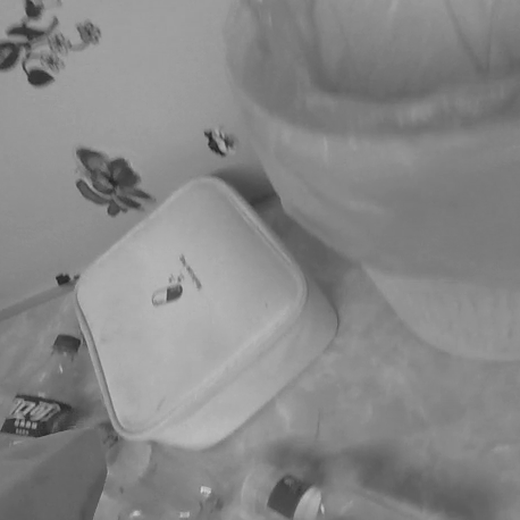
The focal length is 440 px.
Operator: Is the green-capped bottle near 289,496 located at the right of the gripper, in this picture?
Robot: no
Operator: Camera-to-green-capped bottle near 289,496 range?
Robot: Estimated at 36.0 cm.
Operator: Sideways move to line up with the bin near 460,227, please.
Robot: Approximately 5.4 cm right.
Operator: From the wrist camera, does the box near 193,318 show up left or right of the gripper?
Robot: I'd say left.
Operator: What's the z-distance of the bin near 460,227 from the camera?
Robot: Close to 17.0 cm.
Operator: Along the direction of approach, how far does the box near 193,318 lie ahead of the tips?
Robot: 30.8 cm from the fingertips.
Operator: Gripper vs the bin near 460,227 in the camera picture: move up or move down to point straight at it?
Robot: It's up.
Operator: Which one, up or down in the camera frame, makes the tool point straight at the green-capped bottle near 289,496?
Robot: Should be down.
